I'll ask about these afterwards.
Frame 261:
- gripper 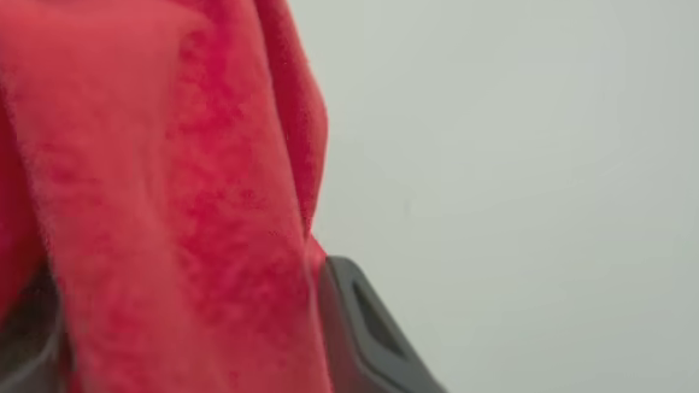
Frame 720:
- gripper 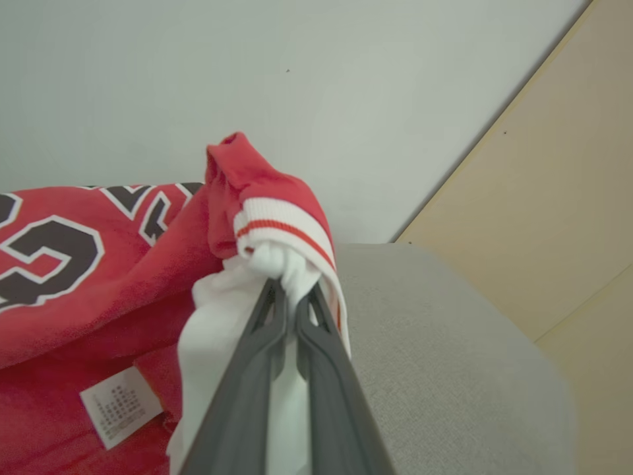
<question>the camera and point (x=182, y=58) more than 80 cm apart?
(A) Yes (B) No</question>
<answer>B</answer>
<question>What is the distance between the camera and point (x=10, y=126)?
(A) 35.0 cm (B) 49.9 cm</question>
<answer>A</answer>
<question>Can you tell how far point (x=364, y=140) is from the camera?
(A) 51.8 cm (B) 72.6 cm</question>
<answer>B</answer>
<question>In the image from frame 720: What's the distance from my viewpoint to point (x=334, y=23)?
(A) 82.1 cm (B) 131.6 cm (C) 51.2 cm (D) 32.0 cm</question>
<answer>C</answer>
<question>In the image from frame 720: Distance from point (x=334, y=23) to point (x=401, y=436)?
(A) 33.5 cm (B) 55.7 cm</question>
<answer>B</answer>
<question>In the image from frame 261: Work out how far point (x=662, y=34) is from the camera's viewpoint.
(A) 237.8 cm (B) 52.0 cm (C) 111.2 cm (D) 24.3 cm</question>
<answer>B</answer>
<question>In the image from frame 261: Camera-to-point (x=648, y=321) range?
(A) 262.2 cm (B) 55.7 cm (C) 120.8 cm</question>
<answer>B</answer>
